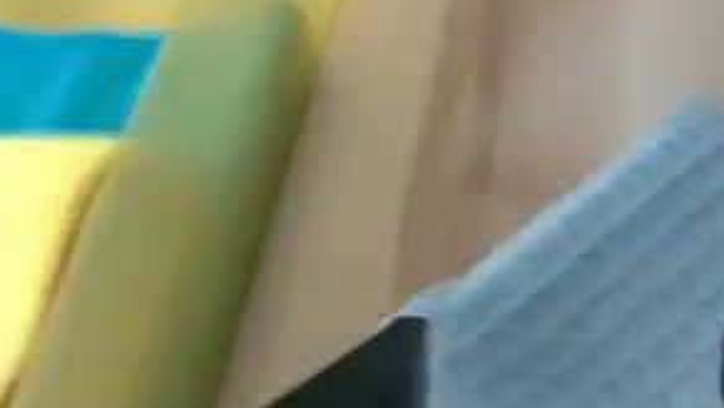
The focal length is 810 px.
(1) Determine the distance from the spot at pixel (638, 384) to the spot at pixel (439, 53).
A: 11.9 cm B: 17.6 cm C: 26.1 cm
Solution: A: 11.9 cm
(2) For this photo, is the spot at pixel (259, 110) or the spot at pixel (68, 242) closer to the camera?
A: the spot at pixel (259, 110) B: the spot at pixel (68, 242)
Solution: B: the spot at pixel (68, 242)
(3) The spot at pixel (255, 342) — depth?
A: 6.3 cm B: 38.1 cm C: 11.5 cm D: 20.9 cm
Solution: D: 20.9 cm
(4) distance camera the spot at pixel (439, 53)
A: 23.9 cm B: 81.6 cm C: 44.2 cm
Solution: A: 23.9 cm
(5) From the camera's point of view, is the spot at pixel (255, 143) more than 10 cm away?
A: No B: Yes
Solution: B: Yes
